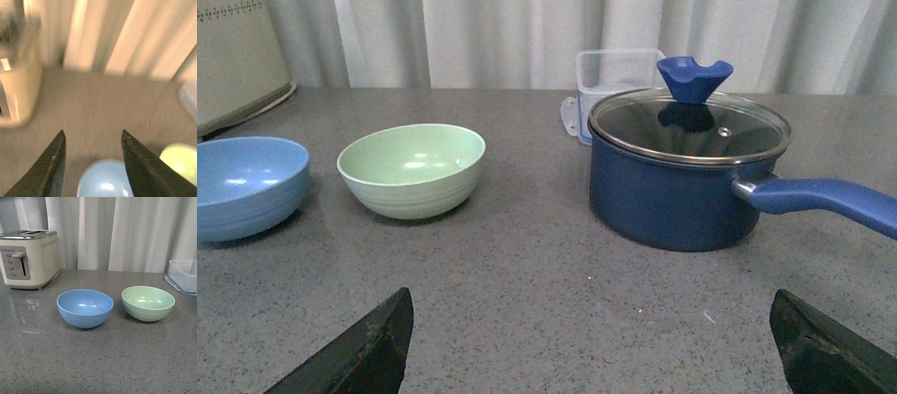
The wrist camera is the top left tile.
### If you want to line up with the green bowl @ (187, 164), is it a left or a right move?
Right

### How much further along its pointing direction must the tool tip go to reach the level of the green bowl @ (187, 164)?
0.161 metres

